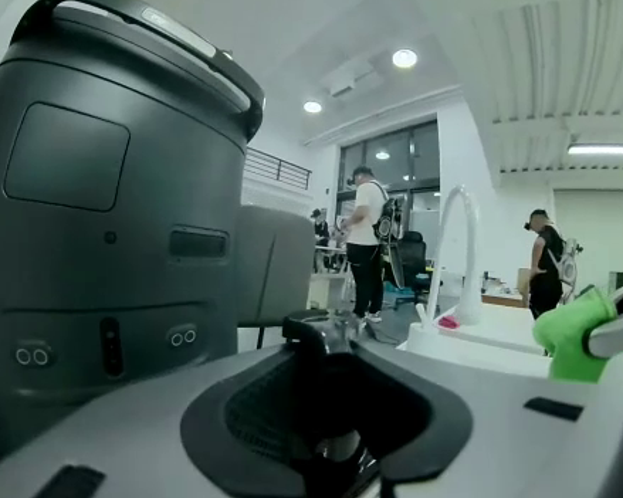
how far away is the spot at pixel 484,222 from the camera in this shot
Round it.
Roughly 12 feet

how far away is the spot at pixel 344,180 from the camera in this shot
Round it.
Roughly 21 feet

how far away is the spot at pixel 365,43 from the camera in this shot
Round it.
Roughly 10 feet

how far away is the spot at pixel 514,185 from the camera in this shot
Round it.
Roughly 10 feet

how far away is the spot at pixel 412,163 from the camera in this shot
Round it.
Roughly 16 feet

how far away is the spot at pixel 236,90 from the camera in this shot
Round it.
Roughly 1 foot

